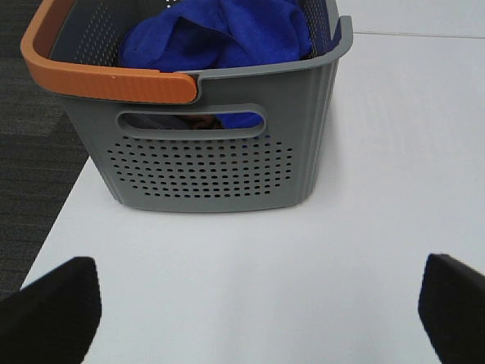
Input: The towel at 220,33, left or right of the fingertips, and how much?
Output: left by 1.7in
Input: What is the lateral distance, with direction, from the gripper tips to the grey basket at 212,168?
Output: left by 1.6in
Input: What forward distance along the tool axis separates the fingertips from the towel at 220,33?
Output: 16.6in
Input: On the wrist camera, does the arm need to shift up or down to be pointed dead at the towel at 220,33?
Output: up
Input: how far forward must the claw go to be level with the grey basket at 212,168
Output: 10.1in
